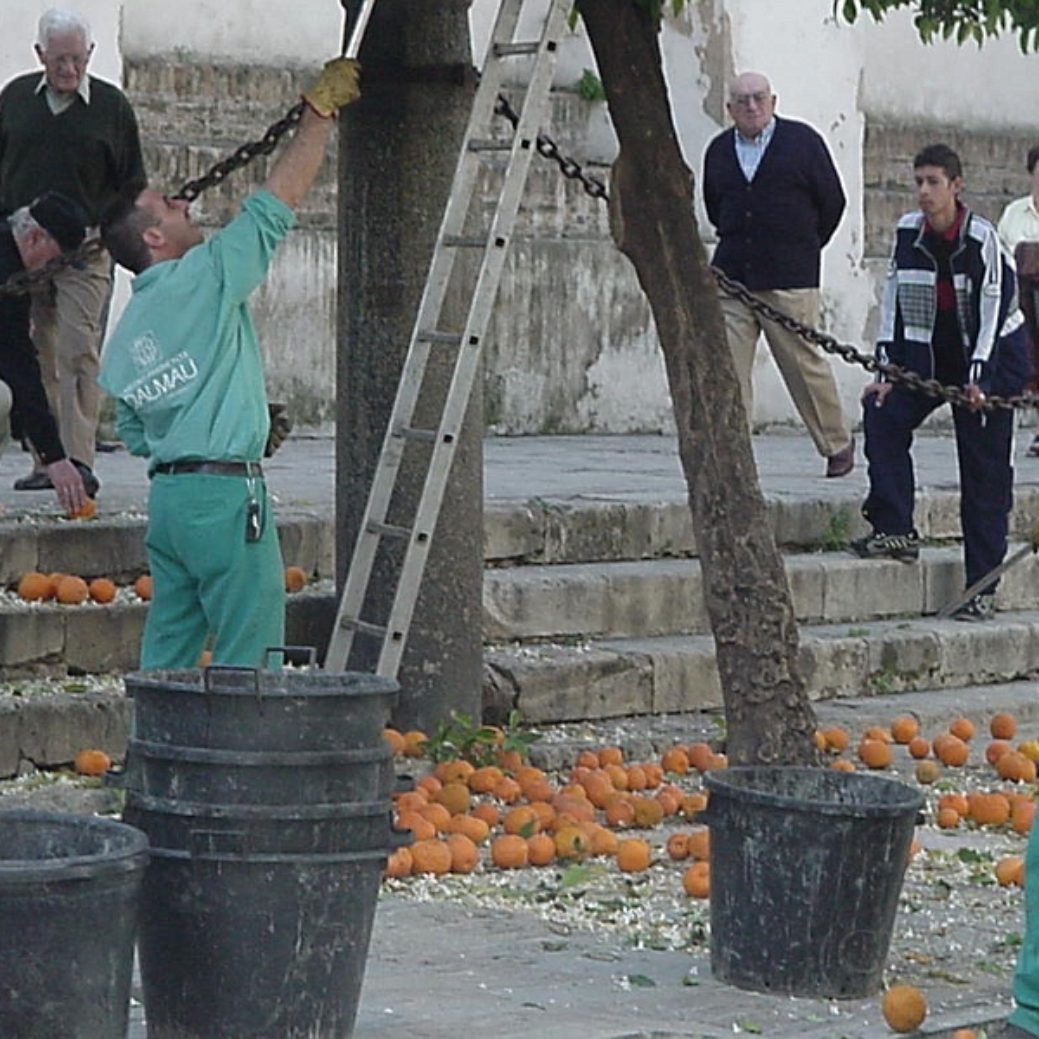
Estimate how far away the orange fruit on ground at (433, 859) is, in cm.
1441.4
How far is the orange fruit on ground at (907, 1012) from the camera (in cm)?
1154.7
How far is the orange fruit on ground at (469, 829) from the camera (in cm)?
1498.4
